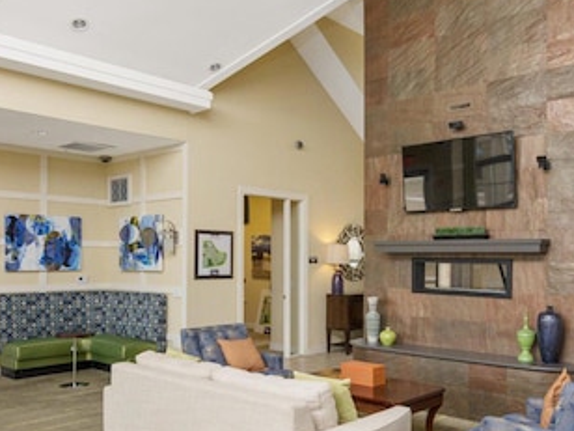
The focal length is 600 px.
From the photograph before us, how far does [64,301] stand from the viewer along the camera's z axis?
7.96 meters

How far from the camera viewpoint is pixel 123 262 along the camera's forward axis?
26.7 ft

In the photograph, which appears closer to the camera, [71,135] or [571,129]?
[571,129]

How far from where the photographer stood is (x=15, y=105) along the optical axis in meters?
5.86

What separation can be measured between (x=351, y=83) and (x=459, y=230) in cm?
393

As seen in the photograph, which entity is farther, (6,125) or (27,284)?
(27,284)

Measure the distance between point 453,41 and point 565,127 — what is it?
61.5 inches

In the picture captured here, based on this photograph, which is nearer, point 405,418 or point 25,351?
point 405,418

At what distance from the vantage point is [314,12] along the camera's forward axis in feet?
21.1

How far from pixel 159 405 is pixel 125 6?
3668mm

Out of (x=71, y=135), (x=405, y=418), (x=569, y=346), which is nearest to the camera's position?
(x=405, y=418)

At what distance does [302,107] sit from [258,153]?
1145mm

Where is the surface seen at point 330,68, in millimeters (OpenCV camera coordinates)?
(663, -2121, 8832)

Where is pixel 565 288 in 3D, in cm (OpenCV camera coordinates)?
(240, 63, 494)

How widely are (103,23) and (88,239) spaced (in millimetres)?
3445

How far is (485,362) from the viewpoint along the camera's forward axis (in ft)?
16.8

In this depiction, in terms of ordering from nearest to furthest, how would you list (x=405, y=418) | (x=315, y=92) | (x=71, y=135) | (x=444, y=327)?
(x=405, y=418) < (x=444, y=327) < (x=71, y=135) < (x=315, y=92)

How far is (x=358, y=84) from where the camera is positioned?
892cm

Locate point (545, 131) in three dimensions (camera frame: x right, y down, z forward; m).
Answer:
(2.29, -0.74, 5.17)

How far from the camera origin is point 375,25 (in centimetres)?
688

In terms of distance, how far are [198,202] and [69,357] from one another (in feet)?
8.05

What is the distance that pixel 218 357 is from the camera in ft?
17.2

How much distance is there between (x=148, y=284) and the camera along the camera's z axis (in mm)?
7735
